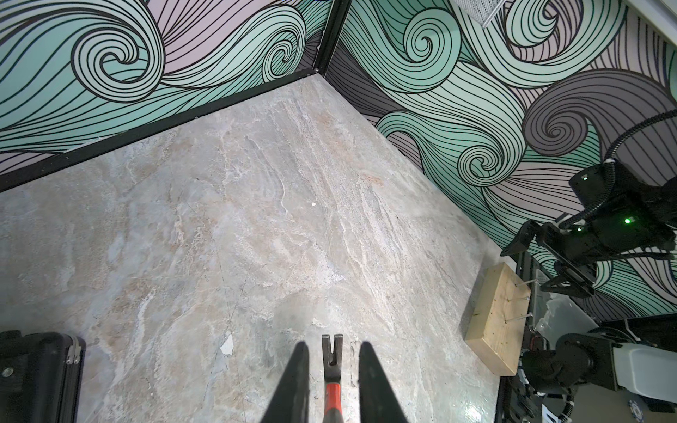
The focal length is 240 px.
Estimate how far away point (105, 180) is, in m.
0.326
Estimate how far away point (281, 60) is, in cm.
57.8
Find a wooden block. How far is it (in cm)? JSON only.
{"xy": [492, 337], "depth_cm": 42.3}
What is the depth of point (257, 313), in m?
0.325
